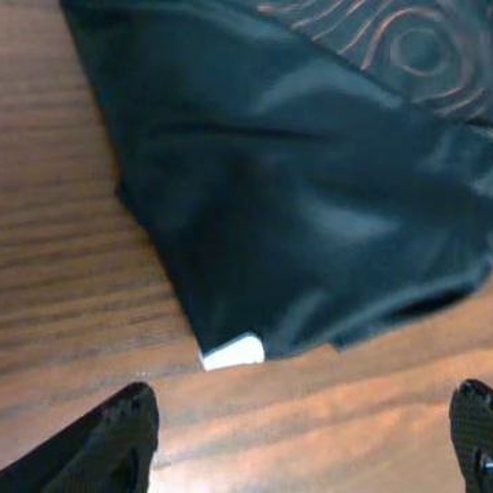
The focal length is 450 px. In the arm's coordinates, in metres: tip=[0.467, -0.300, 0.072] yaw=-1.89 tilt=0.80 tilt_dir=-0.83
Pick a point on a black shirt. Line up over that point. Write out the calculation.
Black shirt: at (317, 206)
Going straight down, the gripper lands at: (207, 379)
Gap right in the image ≈ 0.039 m
Gap up in the image ≈ 0.070 m
Image right, in the arm's axes = (cos(yaw), sin(yaw)) = (cos(-1.89), sin(-1.89)) = (-0.314, -0.949)
Image up, in the arm's axes = (-sin(yaw), cos(yaw)) = (0.949, -0.314)
Move = gap right × image right + gap up × image up = 0.039 × (-0.314, -0.949) + 0.070 × (0.949, -0.314) = (0.054, -0.059) m
Goal = tip + move = (0.467, -0.300) + (0.054, -0.059) = (0.521, -0.359) m
Distance to move = √(0.054² + (-0.059)²) = 0.080 m
Lined up before moving (within 0.02 m)? 0.080 ≥ 0.02, so no
